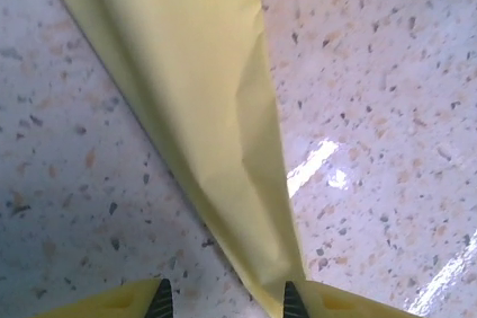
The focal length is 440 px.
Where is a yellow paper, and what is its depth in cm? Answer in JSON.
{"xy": [168, 10], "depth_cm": 9.5}
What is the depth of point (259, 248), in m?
0.111
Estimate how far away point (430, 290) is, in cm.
13.4
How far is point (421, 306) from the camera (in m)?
0.134
